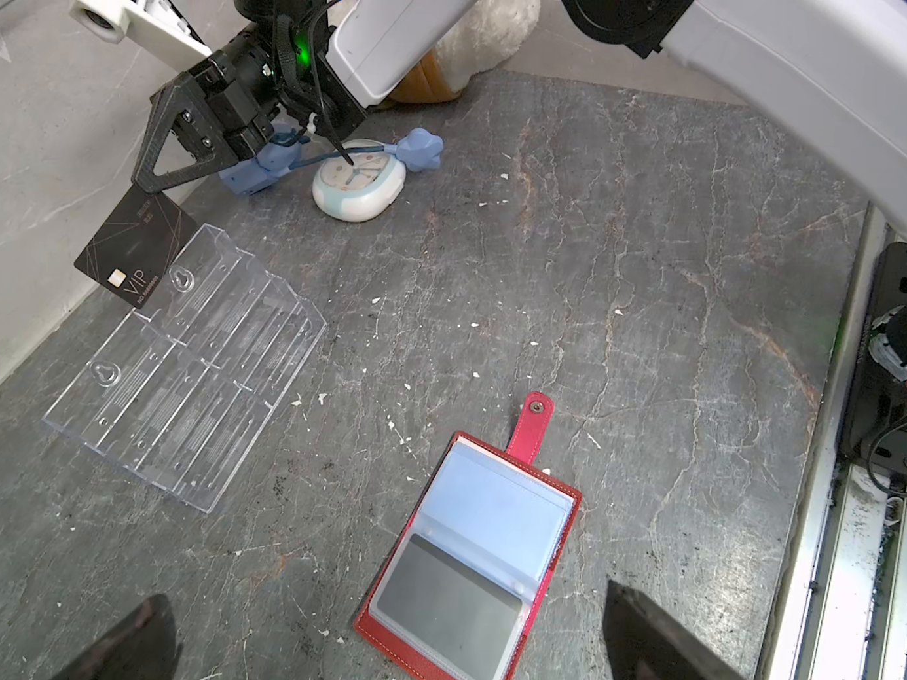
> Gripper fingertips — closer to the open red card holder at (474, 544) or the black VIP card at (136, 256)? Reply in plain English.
Comparing the open red card holder at (474, 544) with the black VIP card at (136, 256), the fingertips are nearer to the open red card holder.
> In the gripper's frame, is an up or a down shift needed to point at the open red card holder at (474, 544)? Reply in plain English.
In the end effector's frame, pointing straight at the open red card holder at (474, 544) requires the gripper to move down.
